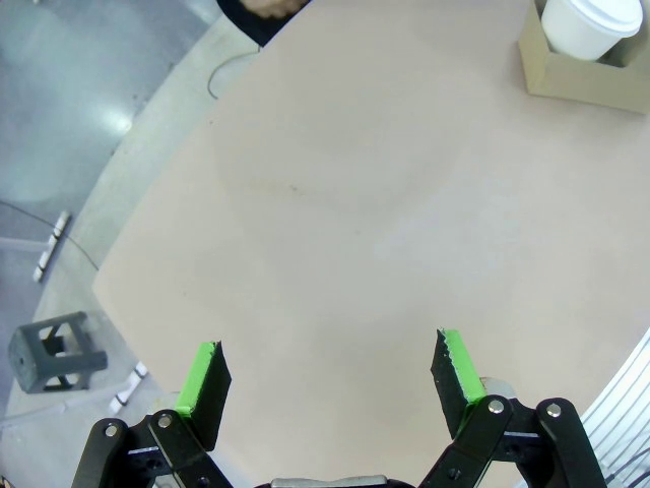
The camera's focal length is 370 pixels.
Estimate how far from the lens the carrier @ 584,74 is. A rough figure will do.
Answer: 28 centimetres
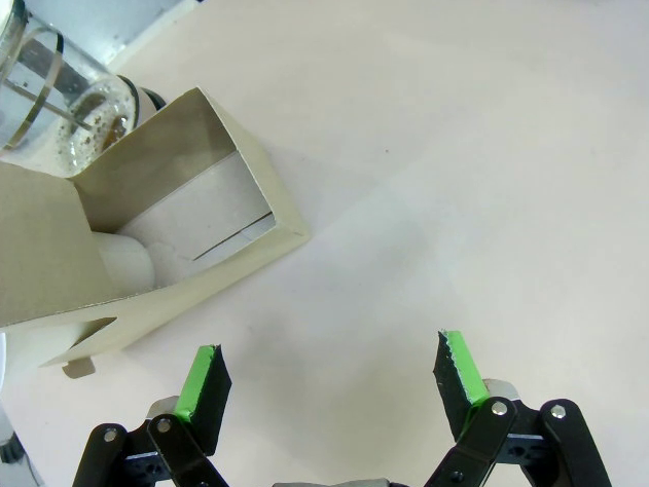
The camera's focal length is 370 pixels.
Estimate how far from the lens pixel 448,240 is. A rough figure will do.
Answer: 23 centimetres
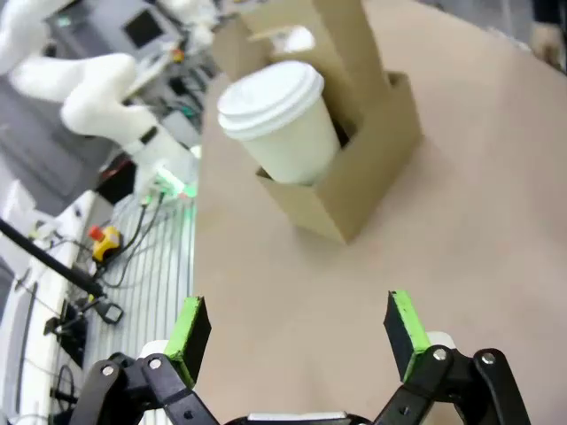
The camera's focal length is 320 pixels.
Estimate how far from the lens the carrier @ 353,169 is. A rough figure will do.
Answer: 30 centimetres
